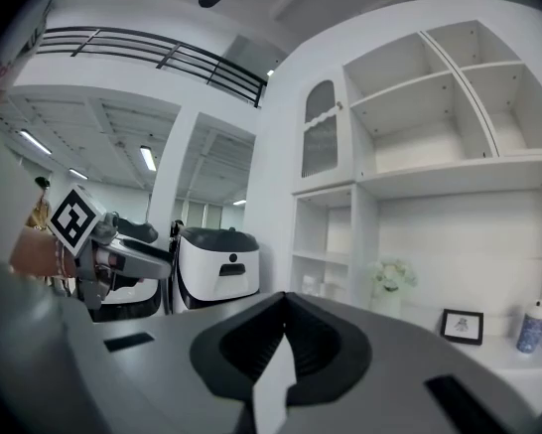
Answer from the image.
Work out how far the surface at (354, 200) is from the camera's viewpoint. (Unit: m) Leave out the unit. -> 0.411
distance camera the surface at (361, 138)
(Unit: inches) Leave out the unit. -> 18.6
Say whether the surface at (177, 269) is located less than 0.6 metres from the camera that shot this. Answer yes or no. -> No.
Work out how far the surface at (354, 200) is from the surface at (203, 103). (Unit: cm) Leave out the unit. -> 200.5
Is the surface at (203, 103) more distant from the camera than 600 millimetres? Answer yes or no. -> Yes.
